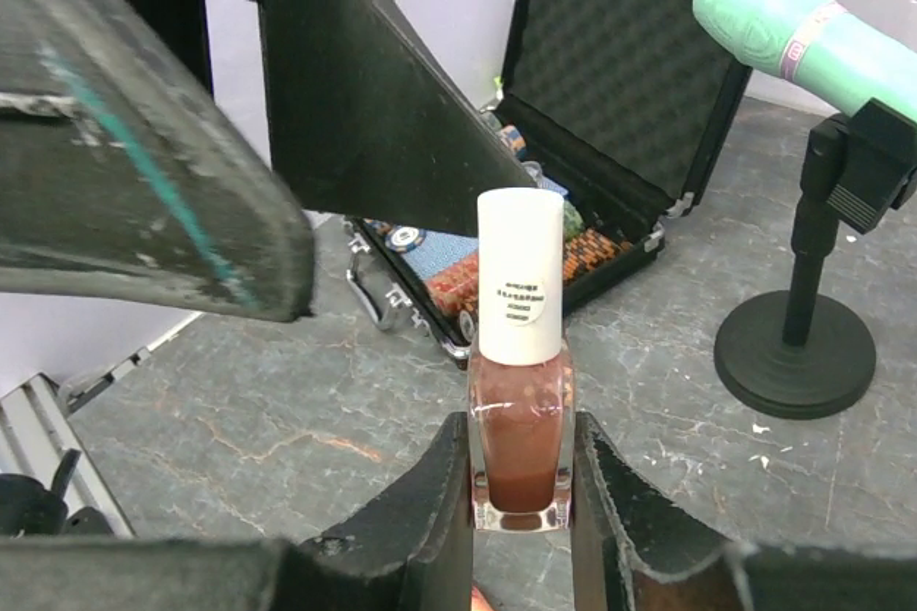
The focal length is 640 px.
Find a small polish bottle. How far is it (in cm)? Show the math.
Position in the image: (520, 377)
Endpoints: (521, 188), (521, 531)
Span in pixels = 531 - 188 = 343 px
Physical span ≈ 6.4 cm
Distance from the camera = focal length × physical span / span in pixels = 640 × 6.4 / 343 = 11.9 cm
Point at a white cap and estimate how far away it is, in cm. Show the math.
Position in the image: (516, 211)
Endpoints: (519, 365), (521, 188)
Span in pixels = √((521 - 519)² + (365 - 188)²) = 177 px
Physical span ≈ 3.2 cm
Distance from the camera = focal length × physical span / span in pixels = 640 × 3.2 / 177 = 11.6 cm
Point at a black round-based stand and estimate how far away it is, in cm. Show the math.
Position in the image: (802, 381)
Endpoints: (716, 345), (875, 367)
Span in pixels = √((875 - 716)² + (367 - 345)²) = 161 px
Physical span ≈ 10.7 cm
Distance from the camera = focal length × physical span / span in pixels = 640 × 10.7 / 161 = 42.5 cm
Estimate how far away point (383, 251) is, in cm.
58.0
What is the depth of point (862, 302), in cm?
48.0
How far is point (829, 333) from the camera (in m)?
0.45
